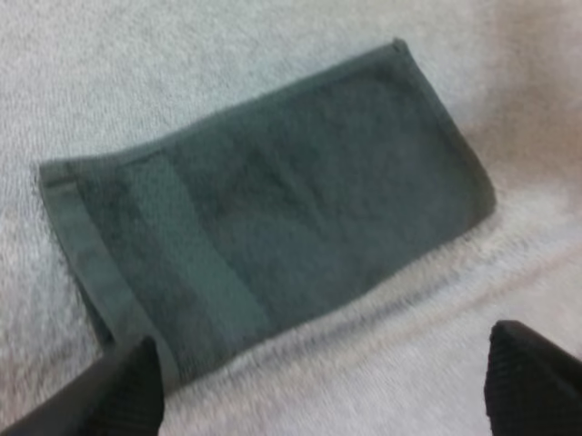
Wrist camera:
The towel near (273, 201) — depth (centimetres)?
About 35.1 centimetres from the camera.
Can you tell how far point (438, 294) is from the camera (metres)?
0.394 metres from the camera.
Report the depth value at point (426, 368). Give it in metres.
Estimated at 0.377 metres.
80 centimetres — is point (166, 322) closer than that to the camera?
Yep
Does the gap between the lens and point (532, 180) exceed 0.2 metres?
Yep
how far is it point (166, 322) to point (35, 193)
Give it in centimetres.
I'd say 9.7 centimetres.
